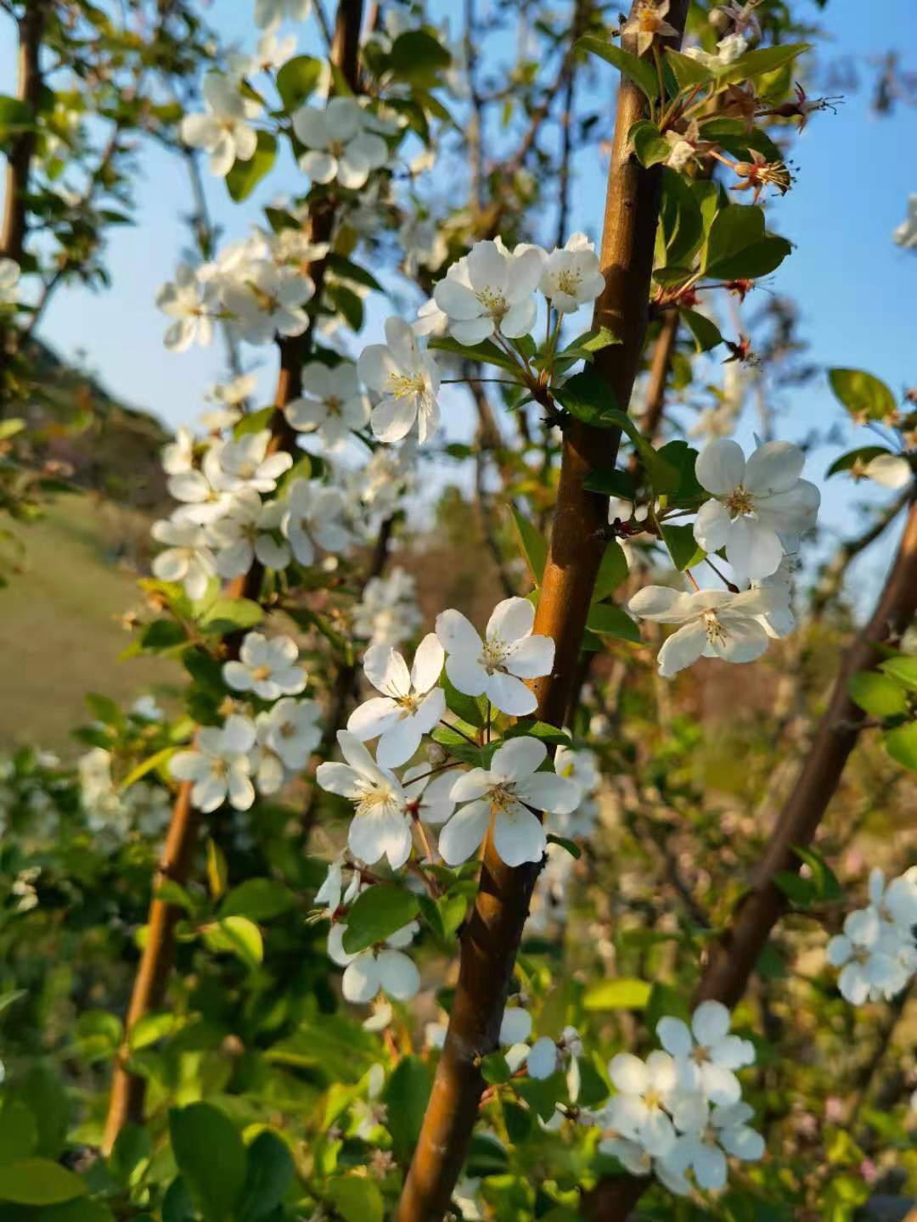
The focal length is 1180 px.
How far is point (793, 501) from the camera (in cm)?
33.5
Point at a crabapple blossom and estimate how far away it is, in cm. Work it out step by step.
Location: (708, 624)
Edge pixels: (632, 613), (783, 608)
Apparent size = √((783 − 632)² + (613 − 608)²) = 151 px
True size ≈ 4.4 cm
Distance = focal length × true size ÷ apparent size = 1180 × 4.4 ÷ 151 = 34.4 cm
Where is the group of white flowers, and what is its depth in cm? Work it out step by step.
Location: (751, 552)
Edge pixels: (675, 674), (780, 441)
Apparent size = √((780 − 675)² + (674 − 441)²) = 256 px
True size ≈ 7.2 cm
Distance = focal length × true size ÷ apparent size = 1180 × 7.2 ÷ 256 = 33.2 cm
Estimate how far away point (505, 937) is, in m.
0.350
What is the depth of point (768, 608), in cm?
33.5
